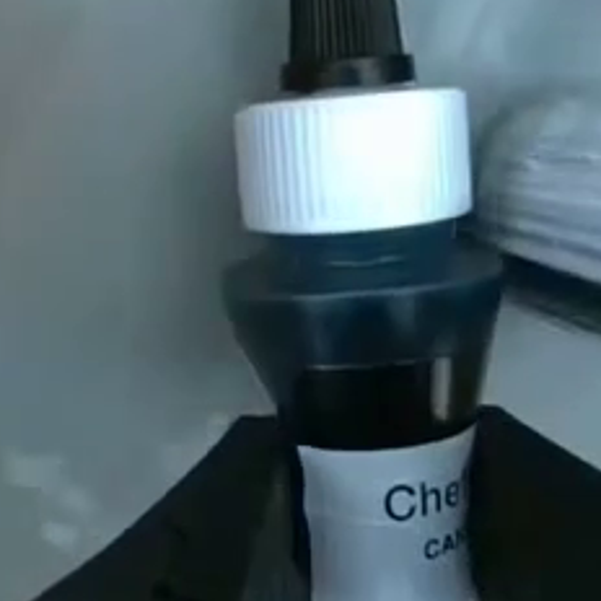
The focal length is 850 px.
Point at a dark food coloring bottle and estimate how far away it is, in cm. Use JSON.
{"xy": [361, 301], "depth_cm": 8.6}
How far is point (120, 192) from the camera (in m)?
0.114
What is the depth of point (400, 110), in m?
0.086
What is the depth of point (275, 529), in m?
0.078
